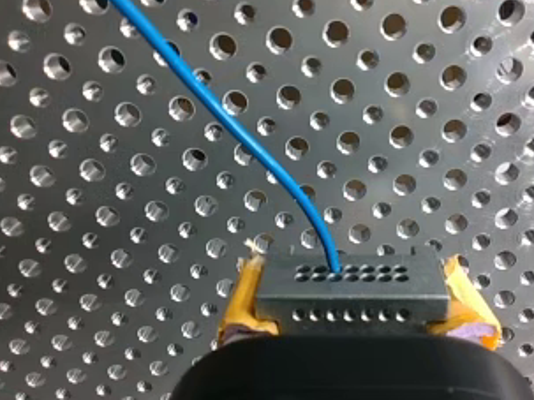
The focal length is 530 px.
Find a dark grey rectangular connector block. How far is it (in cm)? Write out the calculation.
Pixel: (386, 296)
Opposite edges: (257, 296), (446, 293)
Span in the image = √((446 − 257)² + (296 − 293)²) = 189 px
True span ≈ 4.0 cm
Depth = focal length × true span ÷ span in the image = 530 × 4.0 ÷ 189 = 11.2 cm
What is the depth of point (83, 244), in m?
0.221
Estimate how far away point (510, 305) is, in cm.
23.8
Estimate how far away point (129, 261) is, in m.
0.227
